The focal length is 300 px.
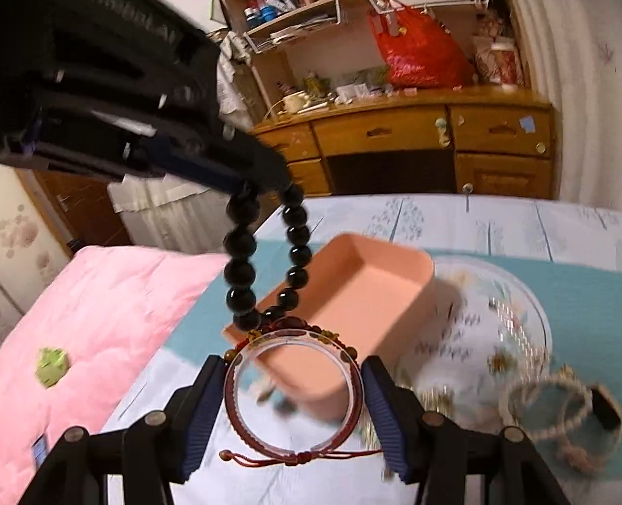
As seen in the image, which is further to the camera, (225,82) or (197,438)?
(225,82)

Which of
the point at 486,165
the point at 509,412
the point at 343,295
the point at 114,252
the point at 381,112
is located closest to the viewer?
the point at 509,412

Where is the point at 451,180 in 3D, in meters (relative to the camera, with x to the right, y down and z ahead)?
(0.474, -0.252, 0.894)

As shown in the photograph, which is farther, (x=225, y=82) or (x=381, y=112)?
(x=225, y=82)

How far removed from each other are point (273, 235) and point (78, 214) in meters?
3.102

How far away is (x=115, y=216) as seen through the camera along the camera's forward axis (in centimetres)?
280.4

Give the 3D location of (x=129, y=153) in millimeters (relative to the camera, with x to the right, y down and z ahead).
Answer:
(-81, -48, 110)

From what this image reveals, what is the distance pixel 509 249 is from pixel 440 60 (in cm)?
84.4

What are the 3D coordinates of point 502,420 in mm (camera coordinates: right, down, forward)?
(144, 117, 154)

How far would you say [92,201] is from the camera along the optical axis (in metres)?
2.526

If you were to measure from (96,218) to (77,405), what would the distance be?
2.905 metres

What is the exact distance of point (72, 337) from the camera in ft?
2.297

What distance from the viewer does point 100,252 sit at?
49.06 inches

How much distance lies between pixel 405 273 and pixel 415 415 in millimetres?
237

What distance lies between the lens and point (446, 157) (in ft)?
2.802

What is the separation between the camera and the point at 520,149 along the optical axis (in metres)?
0.686

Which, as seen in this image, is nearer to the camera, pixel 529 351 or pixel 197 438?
pixel 197 438

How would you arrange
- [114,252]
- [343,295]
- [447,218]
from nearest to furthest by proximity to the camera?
[343,295], [447,218], [114,252]

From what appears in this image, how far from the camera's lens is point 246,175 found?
12.1 cm

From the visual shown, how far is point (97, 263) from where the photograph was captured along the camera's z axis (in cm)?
114.9

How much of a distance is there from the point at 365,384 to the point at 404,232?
296 mm

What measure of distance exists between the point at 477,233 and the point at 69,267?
6.550 ft

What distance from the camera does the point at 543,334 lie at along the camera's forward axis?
0.633 feet
